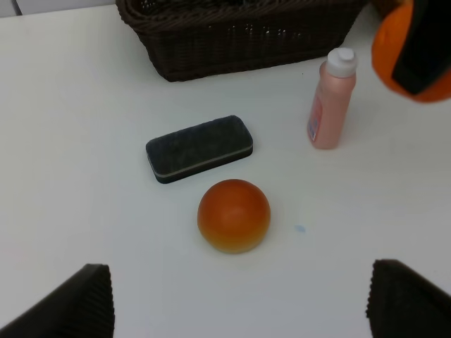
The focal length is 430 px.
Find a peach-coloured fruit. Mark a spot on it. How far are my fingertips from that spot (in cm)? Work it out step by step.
Where the fingertips would meet: pixel (240, 275), depth: about 12.4 cm
Peach-coloured fruit: pixel (234, 215), depth: about 37.7 cm
Ahead = object depth - fingertip depth = 37.7 - 12.4 = 25.3 cm
Right of the fingertips: about 0.1 cm
Down from the fingertips: about 0.9 cm
Distance = sqrt(ahead^2 + right^2 + down^2) = sqrt(25.3^2 + 0.1^2 + 0.9^2) = 25.3 cm
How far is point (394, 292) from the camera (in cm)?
10.6
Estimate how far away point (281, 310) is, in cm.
37.0
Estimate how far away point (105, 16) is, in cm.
62.7
